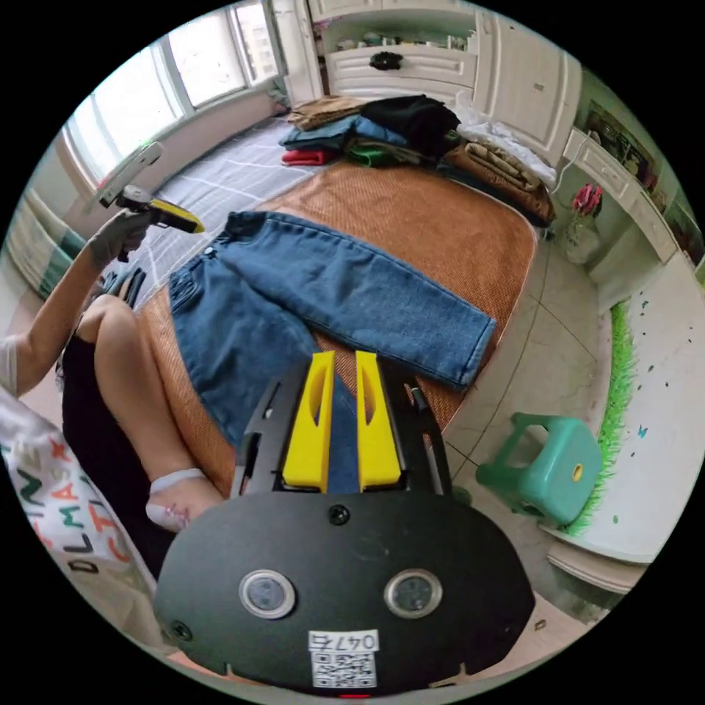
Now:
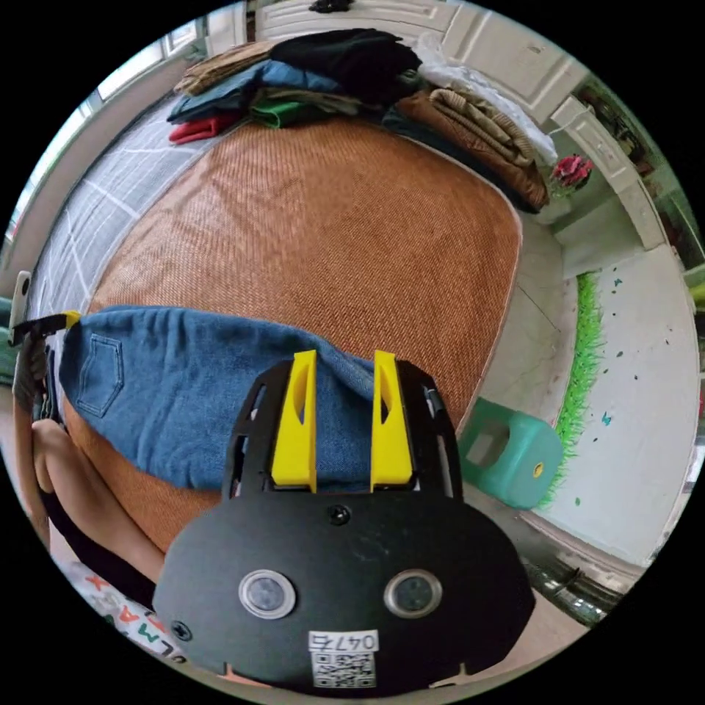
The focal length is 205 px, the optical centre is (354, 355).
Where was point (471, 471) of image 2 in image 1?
[509, 473]
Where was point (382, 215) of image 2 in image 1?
[438, 220]
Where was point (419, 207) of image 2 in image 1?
[461, 218]
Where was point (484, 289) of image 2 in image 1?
[506, 264]
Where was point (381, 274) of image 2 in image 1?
[438, 245]
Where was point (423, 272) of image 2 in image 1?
[464, 248]
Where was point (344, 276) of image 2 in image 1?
[416, 243]
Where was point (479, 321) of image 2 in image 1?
[504, 279]
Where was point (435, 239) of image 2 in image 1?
[472, 234]
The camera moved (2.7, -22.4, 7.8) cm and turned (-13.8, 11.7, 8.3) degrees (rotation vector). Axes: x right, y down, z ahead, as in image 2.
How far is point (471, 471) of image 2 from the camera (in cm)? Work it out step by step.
In image 1: (509, 473)
Lens distortion: too large to triangulate
Depth by eye ≈ 58.3 cm
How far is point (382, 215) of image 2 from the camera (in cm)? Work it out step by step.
In image 1: (438, 220)
Lens distortion: too large to triangulate
Depth by eye ≈ 25.8 cm
